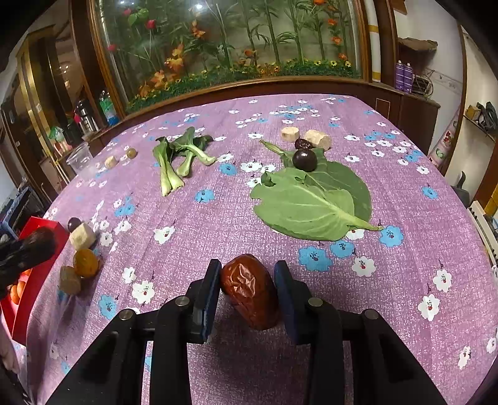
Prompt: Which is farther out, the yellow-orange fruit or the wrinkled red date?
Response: That's the yellow-orange fruit.

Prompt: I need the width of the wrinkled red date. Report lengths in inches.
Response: About 1.1 inches across.

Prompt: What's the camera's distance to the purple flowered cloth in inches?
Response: Depth: 7.4 inches.

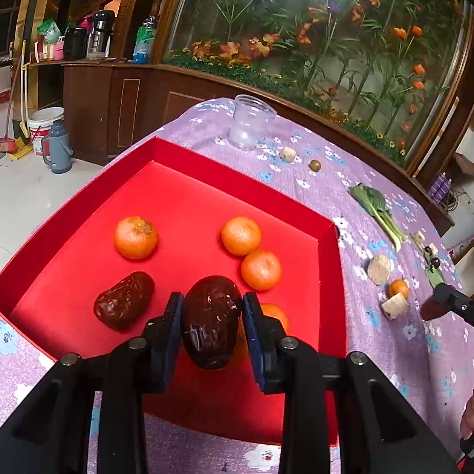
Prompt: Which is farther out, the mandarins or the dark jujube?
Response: That's the mandarins.

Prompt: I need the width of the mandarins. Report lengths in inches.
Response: About 1.3 inches across.

